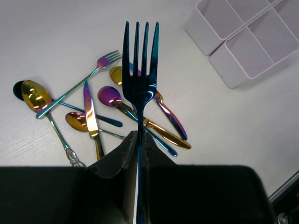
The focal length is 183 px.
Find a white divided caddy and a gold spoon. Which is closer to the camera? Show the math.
White divided caddy: pixel (224, 43), depth ≈ 36.1 cm
Gold spoon: pixel (35, 94), depth ≈ 32.6 cm
Compare the depths: 32.6 < 36.1
Closer to the camera: gold spoon
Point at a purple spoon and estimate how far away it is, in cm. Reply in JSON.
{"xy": [108, 94], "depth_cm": 36.1}
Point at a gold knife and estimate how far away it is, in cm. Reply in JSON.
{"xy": [91, 119], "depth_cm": 35.4}
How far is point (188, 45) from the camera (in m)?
0.42
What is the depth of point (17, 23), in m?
0.37
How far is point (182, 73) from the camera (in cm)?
41.1
